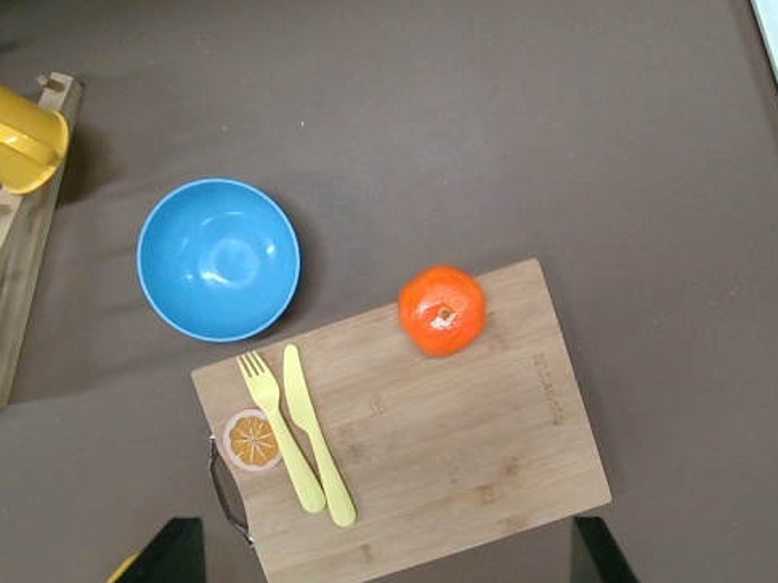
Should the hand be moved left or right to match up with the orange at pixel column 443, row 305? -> right
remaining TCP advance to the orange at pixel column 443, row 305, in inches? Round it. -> 13
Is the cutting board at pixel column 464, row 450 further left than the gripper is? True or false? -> False
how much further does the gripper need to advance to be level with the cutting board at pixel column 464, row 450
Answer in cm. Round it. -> 39
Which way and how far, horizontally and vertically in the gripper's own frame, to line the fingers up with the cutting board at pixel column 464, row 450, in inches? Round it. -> right: 2, down: 4
